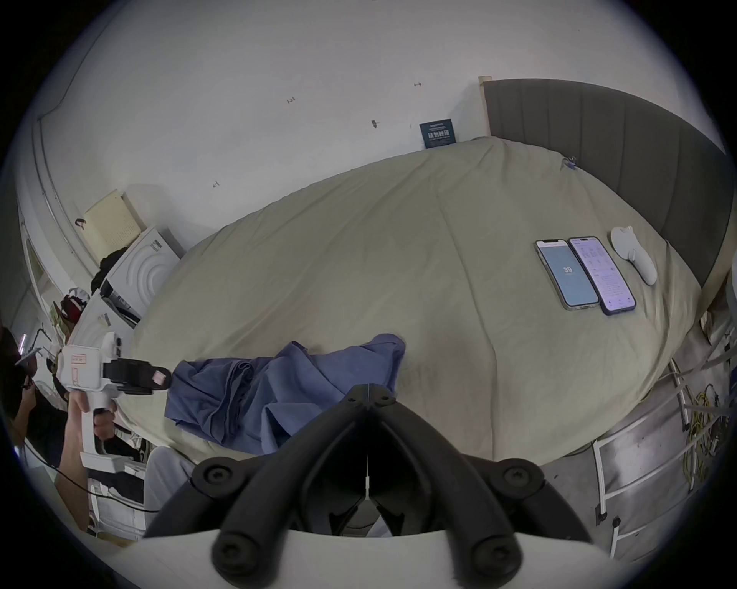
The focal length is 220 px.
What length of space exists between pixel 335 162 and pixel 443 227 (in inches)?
35.49

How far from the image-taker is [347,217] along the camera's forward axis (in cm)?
54.8

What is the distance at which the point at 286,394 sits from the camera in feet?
0.729

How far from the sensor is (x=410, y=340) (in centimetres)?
27.7

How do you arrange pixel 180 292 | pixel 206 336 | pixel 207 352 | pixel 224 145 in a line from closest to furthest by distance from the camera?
pixel 207 352 < pixel 206 336 < pixel 180 292 < pixel 224 145

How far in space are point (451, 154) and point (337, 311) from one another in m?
0.755

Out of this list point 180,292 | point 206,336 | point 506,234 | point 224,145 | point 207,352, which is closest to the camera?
point 506,234

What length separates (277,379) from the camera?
9.23 inches

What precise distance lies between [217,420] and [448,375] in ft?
1.022

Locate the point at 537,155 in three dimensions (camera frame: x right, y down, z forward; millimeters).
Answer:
(546, -453, 467)

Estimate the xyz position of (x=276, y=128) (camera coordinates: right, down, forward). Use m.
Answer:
(-0.478, -0.860, 0.842)

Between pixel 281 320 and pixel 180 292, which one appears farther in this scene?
pixel 180 292

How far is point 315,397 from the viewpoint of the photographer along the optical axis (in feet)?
0.745

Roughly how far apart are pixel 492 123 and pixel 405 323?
111.0cm

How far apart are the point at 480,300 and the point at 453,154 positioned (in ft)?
2.269

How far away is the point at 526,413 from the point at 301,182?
1306mm

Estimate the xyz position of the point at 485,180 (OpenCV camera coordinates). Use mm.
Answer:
(310, -305, 474)

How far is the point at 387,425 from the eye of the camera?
2.87 inches

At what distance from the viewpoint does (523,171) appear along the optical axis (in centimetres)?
44.4

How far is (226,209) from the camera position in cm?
113.7

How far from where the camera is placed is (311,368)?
25.0cm

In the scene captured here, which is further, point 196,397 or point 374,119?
point 374,119
